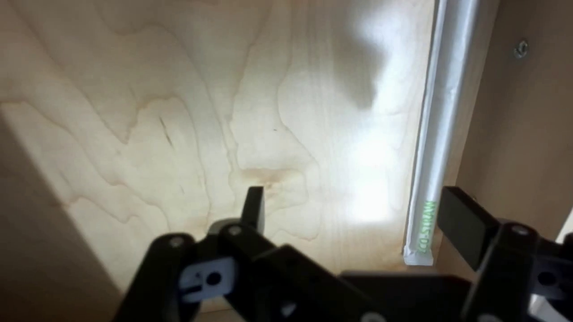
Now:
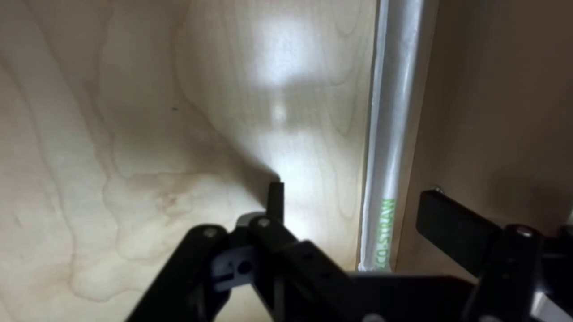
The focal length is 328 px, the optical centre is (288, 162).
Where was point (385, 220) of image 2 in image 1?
[427, 216]
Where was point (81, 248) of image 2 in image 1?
[213, 209]
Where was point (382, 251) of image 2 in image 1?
[424, 239]
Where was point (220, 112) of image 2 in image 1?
[304, 132]
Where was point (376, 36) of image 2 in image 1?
[426, 81]
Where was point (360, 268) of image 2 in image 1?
[405, 250]
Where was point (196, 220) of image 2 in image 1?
[283, 199]
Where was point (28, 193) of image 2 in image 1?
[189, 175]
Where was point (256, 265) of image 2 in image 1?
on the gripper
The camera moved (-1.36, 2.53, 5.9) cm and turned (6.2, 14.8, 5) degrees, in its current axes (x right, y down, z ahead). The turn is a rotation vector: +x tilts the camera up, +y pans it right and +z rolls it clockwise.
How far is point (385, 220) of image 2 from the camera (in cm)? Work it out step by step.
In image 1: (427, 216)
Lens distortion: small
Corrected for the turn = (427, 216) rotated by (-6.2, -14.8, -5) degrees = (342, 240)
Disparity in x = 342 - 385 = -43 px
Pixels from centre = 342 - 288 = 54 px
Depth = (focal length * move right - pixels from centre * move ahead) / disparity = (328 * (-1.36) - 54 * 5.9) / (-43) = (-446.08 - 318.6) / (-43) = -764.68 / (-43) = 17.8 cm
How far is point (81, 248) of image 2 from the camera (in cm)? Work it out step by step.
In image 1: (213, 209)
Lens distortion: small
Corrected for the turn = (213, 209) rotated by (-6.2, -14.8, -5) degrees = (120, 264)
Disparity in x = 120 - 81 = 39 px
Pixels from centre = 120 - 288 = -168 px
Depth = (focal length * move right - pixels from centre * move ahead) / disparity = (328 * (-1.36) - (-168) * 5.9) / 39 = (-446.08 - (-991.2)) / 39 = 545.12 / 39 = 14.0 cm
